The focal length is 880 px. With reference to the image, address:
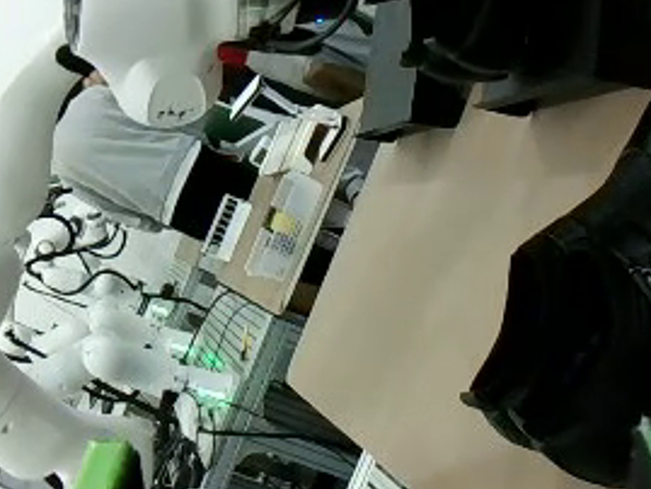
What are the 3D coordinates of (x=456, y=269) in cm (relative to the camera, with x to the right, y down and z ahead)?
(13.4, 2.6, 89.1)

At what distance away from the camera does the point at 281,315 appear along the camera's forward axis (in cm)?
218.5

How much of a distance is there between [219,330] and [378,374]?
1.906 m

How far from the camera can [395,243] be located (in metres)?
1.101

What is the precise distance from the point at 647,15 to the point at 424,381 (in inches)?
16.08

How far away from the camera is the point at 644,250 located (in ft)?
1.553

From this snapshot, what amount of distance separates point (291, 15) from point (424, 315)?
366 millimetres

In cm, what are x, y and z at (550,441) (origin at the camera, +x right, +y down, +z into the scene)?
(12.5, 11.1, 47.2)

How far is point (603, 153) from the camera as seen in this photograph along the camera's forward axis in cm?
70.7

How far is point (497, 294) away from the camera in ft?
2.566

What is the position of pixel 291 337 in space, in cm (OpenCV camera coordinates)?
(-8.7, 23.8, 223.1)

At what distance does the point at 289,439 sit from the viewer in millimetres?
2285

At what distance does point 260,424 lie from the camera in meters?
2.249

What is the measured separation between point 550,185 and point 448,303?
0.563 ft

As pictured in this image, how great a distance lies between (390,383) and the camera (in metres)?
0.928

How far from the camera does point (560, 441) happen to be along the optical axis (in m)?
0.469
